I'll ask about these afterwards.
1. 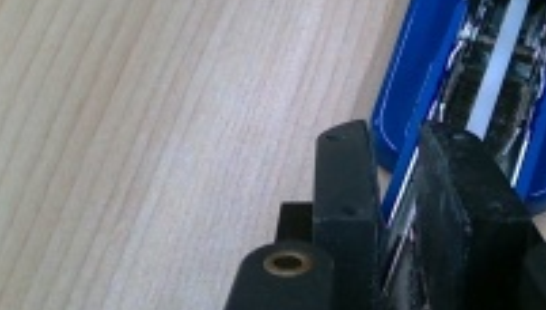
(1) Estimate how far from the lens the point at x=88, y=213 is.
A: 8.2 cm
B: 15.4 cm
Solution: B
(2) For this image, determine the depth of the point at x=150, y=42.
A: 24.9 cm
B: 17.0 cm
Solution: B
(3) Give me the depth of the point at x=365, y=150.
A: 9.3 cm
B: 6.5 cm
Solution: A
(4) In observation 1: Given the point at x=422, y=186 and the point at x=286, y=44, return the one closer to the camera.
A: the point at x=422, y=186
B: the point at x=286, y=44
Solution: A
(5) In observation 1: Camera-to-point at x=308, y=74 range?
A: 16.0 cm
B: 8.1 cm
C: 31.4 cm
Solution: A
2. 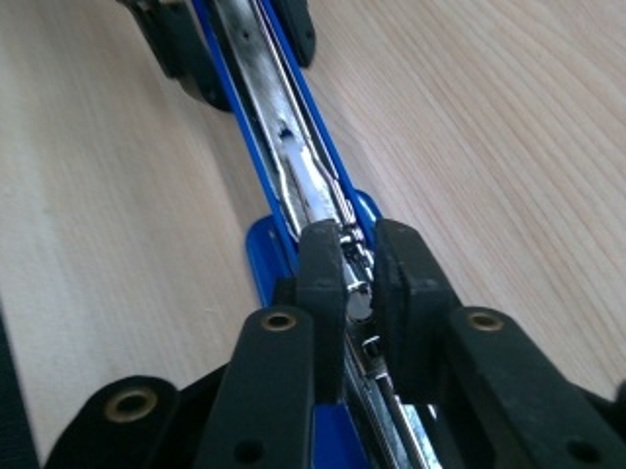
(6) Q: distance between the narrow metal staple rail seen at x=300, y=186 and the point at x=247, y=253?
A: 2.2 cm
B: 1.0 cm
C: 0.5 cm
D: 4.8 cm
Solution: D
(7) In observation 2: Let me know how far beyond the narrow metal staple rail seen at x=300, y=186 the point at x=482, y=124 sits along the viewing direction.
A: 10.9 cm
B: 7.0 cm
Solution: B
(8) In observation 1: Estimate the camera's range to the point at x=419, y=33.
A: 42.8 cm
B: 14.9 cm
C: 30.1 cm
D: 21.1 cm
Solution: B
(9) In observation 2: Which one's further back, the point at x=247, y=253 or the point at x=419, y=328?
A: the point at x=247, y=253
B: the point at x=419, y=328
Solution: A
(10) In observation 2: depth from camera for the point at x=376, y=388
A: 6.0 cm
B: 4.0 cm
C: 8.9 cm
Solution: C
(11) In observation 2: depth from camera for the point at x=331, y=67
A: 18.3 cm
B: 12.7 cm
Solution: A
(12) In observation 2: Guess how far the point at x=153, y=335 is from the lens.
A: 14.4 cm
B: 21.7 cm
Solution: A
